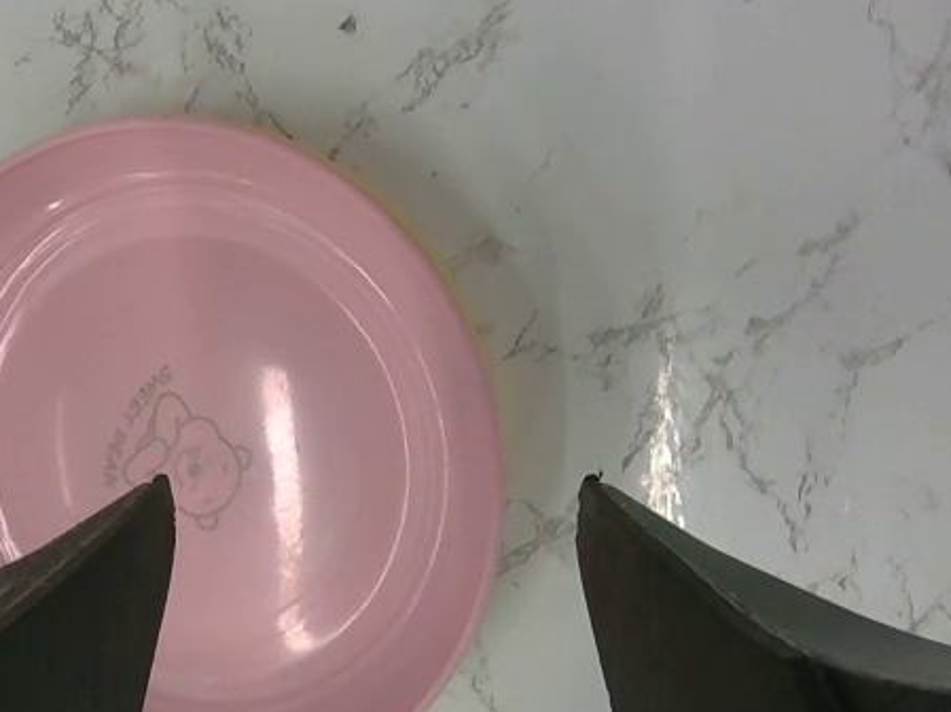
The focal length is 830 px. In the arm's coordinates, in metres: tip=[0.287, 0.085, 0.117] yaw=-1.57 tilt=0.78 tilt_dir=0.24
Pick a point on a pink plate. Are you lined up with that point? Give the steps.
Pink plate: at (172, 299)
Where the gripper would land, going straight down: (447, 424)
Gap right in the picture ≈ -0.084 m
Gap up in the picture ≈ 0.036 m
Picture right, in the arm's axes = (cos(yaw), sin(yaw)) = (cos(-1.57), sin(-1.57)) = (0.001, -1.000)
Picture up, in the arm's axes = (-sin(yaw), cos(yaw)) = (1.000, 0.001)
Move = gap right · picture right + gap up · picture up = -0.084 · (0.001, -1.000) + 0.036 · (1.000, 0.001) = (0.036, 0.084) m
Goal = tip + move = (0.287, 0.085) + (0.036, 0.084) = (0.323, 0.169) m
Length of the move = √(0.036² + 0.084²) = 0.091 m
Lined up (within 0.02 m)? 0.091 ≥ 0.02, so no
